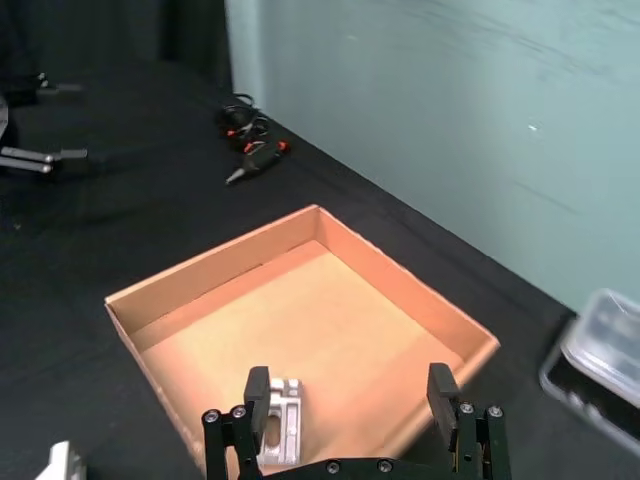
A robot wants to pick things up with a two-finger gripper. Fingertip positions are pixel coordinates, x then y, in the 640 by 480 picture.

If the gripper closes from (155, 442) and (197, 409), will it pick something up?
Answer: Yes

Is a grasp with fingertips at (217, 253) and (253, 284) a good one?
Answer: Yes

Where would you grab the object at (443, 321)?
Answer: [[130, 408], [184, 381]]

